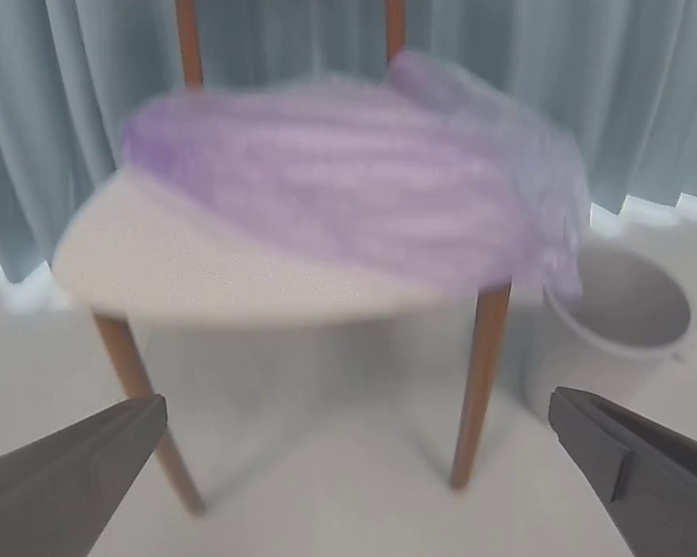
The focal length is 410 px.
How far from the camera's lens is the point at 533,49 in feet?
2.268

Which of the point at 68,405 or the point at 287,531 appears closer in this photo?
the point at 287,531

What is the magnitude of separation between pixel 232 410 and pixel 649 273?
0.712 m

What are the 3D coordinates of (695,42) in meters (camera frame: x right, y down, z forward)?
(0.861, -0.532, 0.710)

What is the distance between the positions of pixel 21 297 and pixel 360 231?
1040mm

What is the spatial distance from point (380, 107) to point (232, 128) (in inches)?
5.96

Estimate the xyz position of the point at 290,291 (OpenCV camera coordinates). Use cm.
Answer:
(-3.8, 0.9, 27.3)

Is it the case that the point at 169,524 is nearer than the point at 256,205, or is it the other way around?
the point at 256,205

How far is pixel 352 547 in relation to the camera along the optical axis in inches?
20.83

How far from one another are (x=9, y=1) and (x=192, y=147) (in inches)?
24.19

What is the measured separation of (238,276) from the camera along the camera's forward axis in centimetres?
27.6

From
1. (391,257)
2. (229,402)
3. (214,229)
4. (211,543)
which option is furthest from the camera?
(229,402)

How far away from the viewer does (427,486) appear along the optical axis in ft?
1.928

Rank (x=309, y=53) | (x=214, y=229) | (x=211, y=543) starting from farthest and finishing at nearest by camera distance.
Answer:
1. (x=309, y=53)
2. (x=211, y=543)
3. (x=214, y=229)

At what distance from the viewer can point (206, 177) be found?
0.301 metres

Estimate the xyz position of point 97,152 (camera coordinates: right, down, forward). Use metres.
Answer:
(-0.463, -0.215, 0.662)

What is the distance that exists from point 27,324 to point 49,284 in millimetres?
143

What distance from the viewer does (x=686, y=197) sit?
3.605ft

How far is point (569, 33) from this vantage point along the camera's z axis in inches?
27.12

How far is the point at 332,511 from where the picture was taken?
1.868 ft

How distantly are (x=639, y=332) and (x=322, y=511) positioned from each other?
558mm

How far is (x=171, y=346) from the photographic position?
31.45 inches

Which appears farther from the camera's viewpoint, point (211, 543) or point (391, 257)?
point (211, 543)
